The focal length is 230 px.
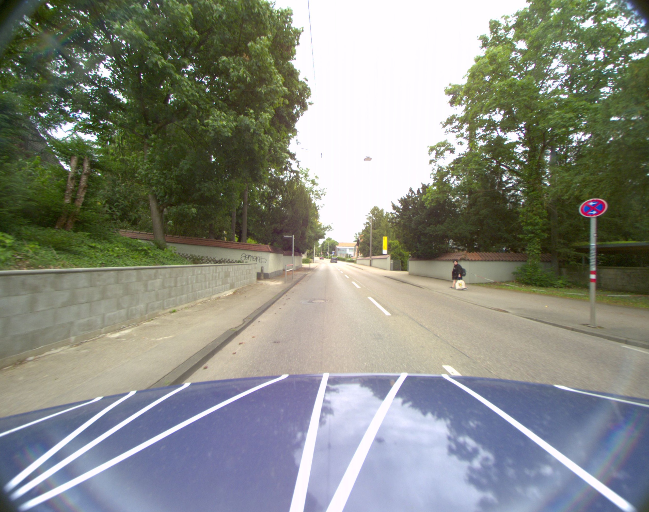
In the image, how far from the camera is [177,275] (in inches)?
246

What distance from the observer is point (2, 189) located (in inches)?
180

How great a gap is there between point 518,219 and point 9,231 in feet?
76.8

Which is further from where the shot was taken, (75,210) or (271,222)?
(271,222)

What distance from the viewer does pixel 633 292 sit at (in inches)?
428

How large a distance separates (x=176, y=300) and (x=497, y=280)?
16792 millimetres

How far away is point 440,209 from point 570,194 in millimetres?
8227

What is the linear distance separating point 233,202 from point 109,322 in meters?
8.25

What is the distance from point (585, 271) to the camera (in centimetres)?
1292

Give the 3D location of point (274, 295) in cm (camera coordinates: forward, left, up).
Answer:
(983, 208, -168)

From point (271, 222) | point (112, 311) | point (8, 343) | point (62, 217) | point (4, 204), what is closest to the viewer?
point (8, 343)

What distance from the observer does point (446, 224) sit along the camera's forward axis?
1513cm

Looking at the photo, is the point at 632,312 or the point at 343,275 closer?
the point at 632,312

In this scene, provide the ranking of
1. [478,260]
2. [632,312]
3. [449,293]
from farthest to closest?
[478,260], [449,293], [632,312]

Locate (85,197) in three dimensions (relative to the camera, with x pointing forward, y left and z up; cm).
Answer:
(641, 653, 159)

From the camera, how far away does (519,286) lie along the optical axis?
1300cm

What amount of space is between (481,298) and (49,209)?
14.4 meters

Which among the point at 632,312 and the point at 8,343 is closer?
the point at 8,343

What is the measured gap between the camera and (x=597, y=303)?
8314 mm

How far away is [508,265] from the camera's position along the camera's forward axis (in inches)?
565

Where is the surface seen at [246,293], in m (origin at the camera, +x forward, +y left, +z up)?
(10.18, 3.41, -1.65)

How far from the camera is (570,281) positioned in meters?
13.7

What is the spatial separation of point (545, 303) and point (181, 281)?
1245cm
